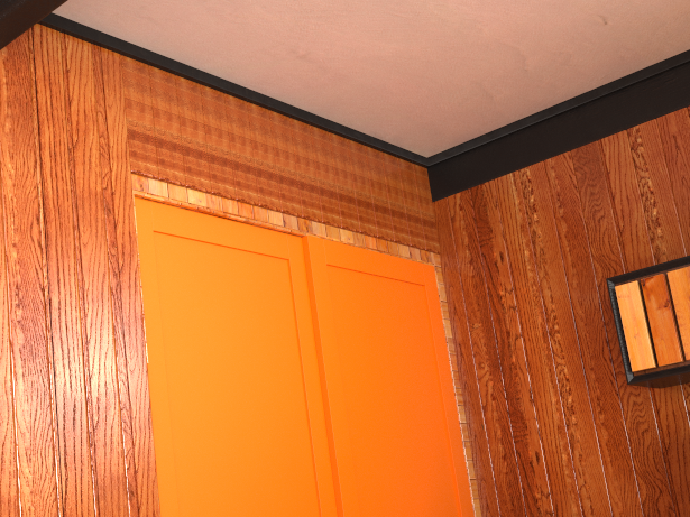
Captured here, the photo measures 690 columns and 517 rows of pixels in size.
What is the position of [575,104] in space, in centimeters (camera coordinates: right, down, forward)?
(93, -62, 416)

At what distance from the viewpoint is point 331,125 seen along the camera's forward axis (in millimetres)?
4030

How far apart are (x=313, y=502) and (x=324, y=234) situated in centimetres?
103

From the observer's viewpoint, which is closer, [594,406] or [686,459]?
[686,459]

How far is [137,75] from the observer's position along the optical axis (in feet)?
10.6

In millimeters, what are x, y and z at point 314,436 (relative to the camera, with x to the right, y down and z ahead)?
(-107, 633, 3504)

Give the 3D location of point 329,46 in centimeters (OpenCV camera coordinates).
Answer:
(-6, -72, 346)

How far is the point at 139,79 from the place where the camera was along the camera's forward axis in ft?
10.7

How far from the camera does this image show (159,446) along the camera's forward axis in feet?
9.59

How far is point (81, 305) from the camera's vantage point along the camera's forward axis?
2.79 metres

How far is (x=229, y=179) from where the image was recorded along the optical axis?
346 centimetres

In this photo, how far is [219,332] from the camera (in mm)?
3284

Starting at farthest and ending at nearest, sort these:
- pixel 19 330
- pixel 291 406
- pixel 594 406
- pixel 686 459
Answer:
pixel 594 406, pixel 686 459, pixel 291 406, pixel 19 330

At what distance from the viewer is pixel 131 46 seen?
10.6ft

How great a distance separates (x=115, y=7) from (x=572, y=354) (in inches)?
87.1

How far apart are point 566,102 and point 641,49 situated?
1.37 ft

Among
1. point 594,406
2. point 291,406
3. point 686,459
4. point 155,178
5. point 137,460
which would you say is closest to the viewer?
point 137,460

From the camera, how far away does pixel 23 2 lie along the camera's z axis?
2.56 meters

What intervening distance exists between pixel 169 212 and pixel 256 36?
65cm

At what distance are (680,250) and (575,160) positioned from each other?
58 centimetres

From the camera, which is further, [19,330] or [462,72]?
[462,72]

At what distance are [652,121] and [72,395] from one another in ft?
8.18

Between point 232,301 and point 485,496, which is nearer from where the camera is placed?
point 232,301
